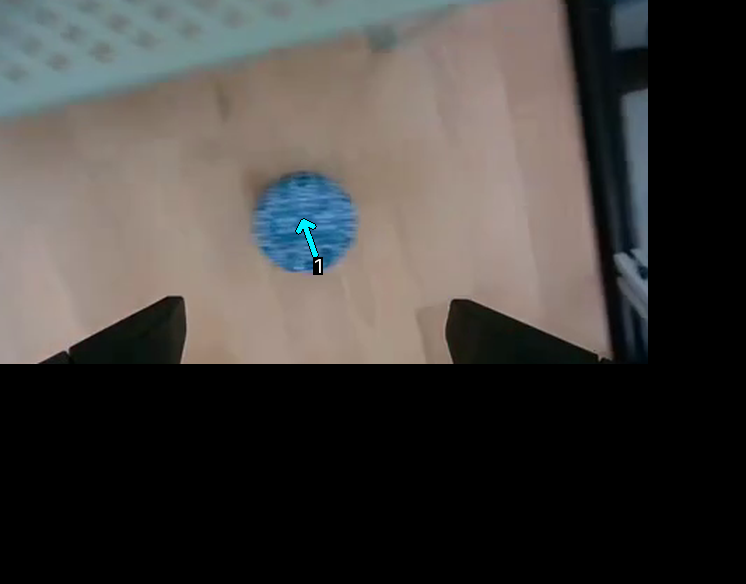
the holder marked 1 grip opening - 6.3 cm.
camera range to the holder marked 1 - 27.6 cm.
